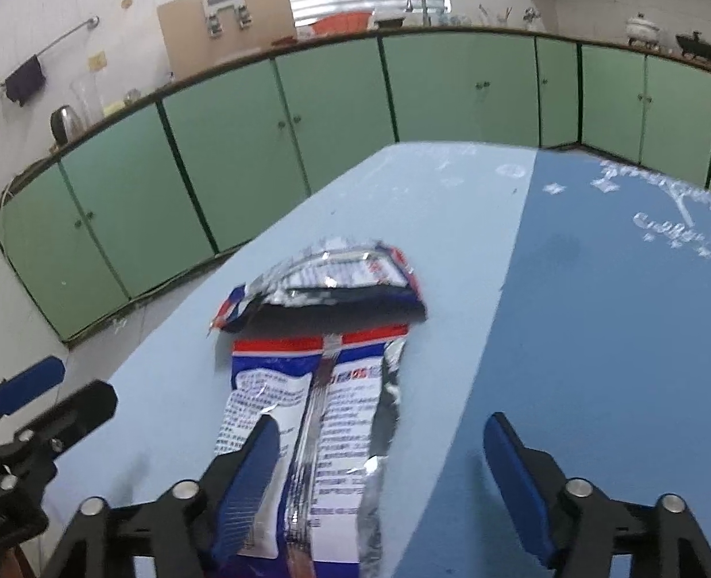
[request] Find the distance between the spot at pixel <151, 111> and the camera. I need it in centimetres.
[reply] 98.6 centimetres
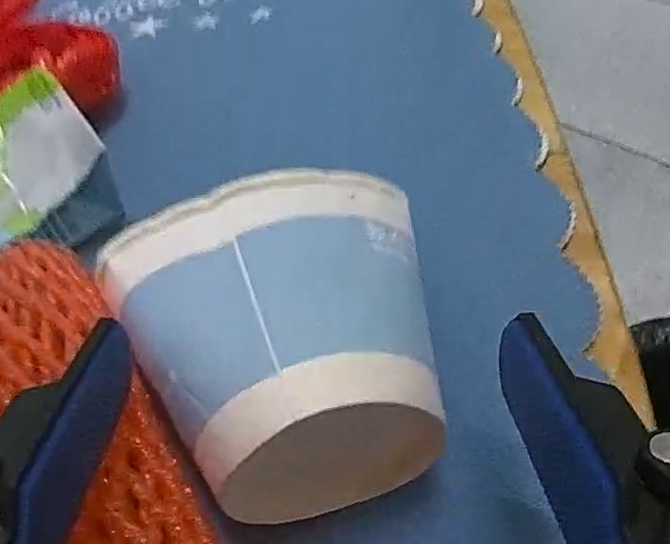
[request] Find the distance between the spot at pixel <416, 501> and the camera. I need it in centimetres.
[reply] 14.2 centimetres
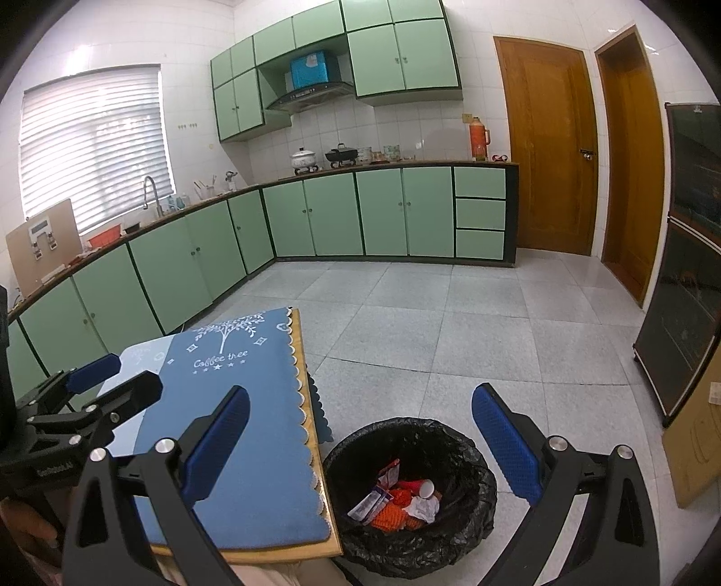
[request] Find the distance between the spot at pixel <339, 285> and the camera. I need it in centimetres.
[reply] 195.6 centimetres
